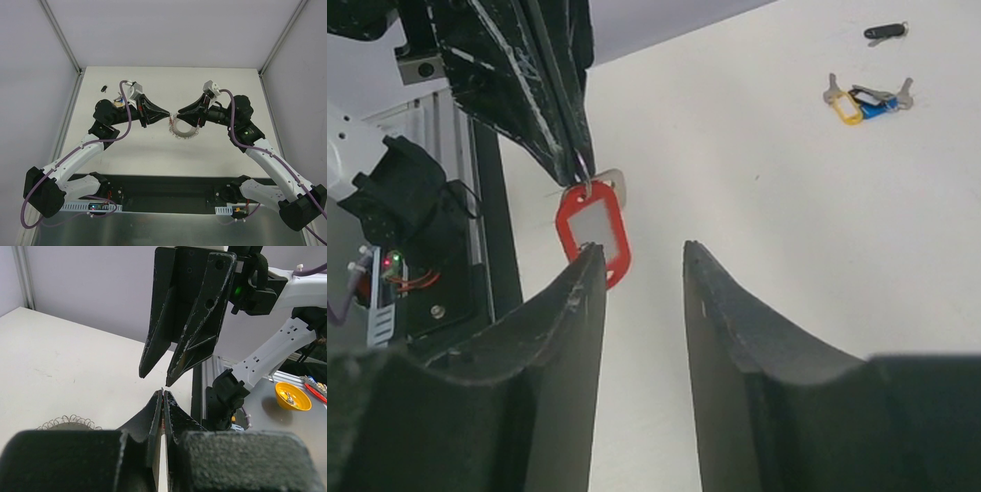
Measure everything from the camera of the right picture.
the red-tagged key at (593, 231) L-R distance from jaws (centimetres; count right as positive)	-1.5
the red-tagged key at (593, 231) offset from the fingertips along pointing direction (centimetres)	1.4
